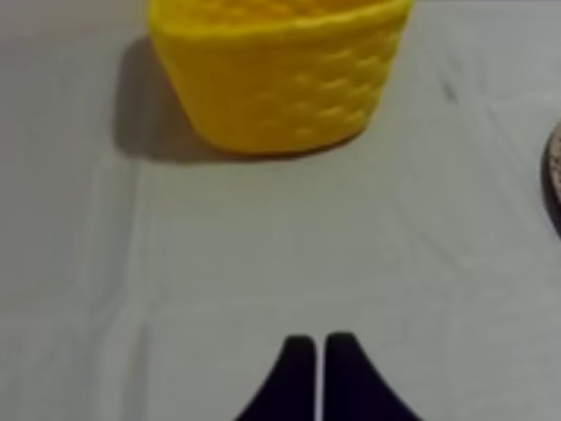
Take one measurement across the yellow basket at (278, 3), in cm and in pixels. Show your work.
Real size ≈ 16.9 cm
Edges: (155, 44), (398, 39)
Size in the image = √((398 - 155)² + (44 - 39)²) = 243 px
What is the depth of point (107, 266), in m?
0.388
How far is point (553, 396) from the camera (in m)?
0.307
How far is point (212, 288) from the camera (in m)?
0.372
